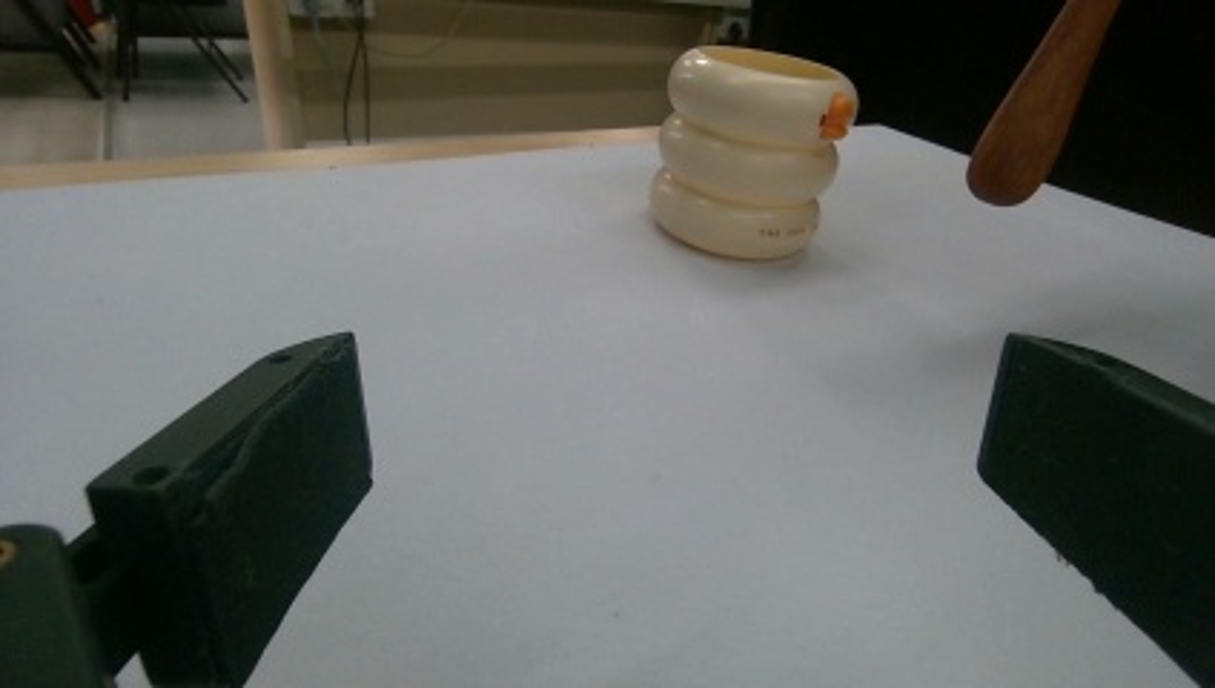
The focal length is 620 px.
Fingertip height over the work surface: 9.0 centimetres.
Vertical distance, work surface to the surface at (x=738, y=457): 0.0 centimetres.
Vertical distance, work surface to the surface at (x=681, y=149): 5.5 centimetres.
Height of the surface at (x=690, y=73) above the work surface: 9.2 centimetres.
